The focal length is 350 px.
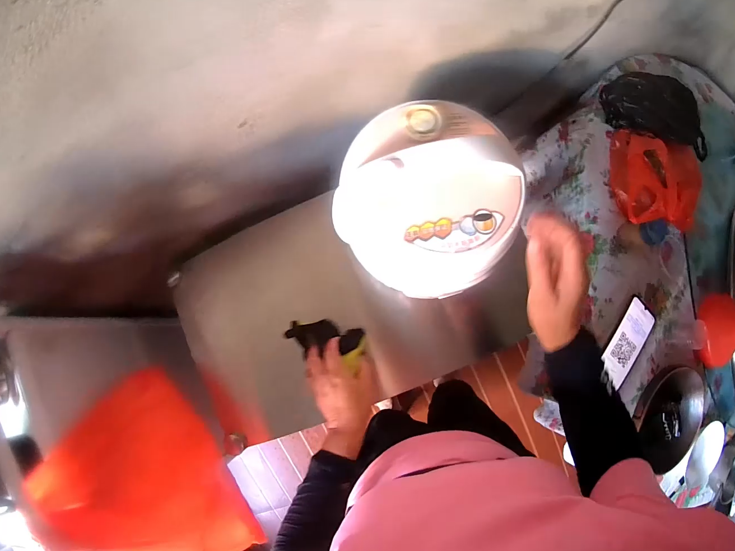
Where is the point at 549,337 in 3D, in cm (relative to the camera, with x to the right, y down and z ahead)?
(16.9, 5.6, 28.3)

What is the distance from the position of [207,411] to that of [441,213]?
0.45 metres

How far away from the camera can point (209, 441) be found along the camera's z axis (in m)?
0.44

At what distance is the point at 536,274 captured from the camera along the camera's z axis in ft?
0.87

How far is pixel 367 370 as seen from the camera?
1.498 ft

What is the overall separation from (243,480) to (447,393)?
92.5 cm

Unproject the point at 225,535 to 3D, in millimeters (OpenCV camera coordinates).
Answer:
(-203, 369, 355)

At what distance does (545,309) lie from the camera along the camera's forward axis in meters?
0.27

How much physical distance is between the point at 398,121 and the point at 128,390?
49.8cm

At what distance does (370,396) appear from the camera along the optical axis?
426 millimetres

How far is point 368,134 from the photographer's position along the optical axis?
0.33 metres

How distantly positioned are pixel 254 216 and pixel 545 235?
42.3 centimetres

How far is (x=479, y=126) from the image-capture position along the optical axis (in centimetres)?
32.5

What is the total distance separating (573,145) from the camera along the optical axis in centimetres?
56.8

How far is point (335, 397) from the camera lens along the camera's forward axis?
416mm

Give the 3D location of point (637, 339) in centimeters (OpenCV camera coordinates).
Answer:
(47.3, 10.5, 45.6)
